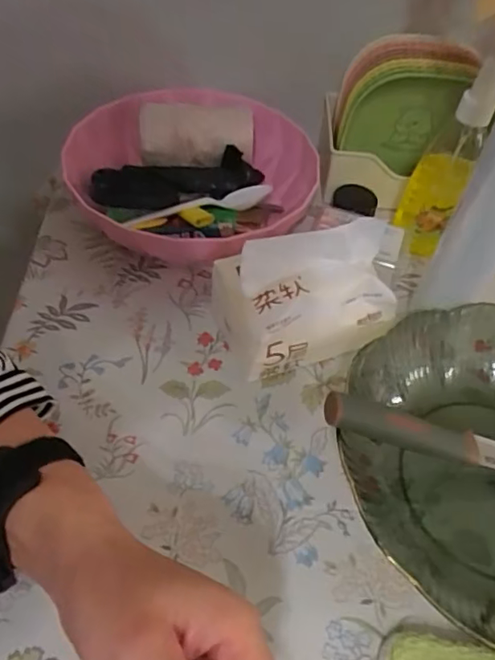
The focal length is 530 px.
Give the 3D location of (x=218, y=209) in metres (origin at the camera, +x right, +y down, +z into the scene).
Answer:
(-0.028, -0.116, 0.510)

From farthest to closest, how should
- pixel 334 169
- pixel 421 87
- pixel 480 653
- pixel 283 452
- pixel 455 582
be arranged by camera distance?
pixel 334 169, pixel 421 87, pixel 283 452, pixel 455 582, pixel 480 653

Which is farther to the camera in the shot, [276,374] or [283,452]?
[276,374]

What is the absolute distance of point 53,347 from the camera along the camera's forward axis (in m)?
0.429

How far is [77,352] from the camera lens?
42.8cm

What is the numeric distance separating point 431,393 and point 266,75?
1.335 ft

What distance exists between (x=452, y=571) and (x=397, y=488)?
0.199 ft

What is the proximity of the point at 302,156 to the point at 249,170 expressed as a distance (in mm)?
55

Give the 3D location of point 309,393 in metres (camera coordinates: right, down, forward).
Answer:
(0.050, 0.050, 0.422)

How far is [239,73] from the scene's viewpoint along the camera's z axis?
0.625 meters

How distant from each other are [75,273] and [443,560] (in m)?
0.373

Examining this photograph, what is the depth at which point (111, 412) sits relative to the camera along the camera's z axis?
1.305ft

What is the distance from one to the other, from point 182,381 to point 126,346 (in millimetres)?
58

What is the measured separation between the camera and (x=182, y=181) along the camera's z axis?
54.0cm

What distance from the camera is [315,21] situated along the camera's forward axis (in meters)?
0.471

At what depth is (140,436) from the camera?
1.261ft

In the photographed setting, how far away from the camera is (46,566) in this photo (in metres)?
0.250

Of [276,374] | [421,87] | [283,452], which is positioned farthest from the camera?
[421,87]

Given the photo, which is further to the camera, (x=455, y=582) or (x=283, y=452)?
(x=283, y=452)

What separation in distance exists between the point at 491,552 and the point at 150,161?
45.5 centimetres

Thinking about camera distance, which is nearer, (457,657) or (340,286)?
(457,657)

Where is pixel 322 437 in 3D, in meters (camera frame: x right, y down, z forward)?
(0.056, 0.081, 0.398)

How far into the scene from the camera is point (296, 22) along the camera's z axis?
486 mm
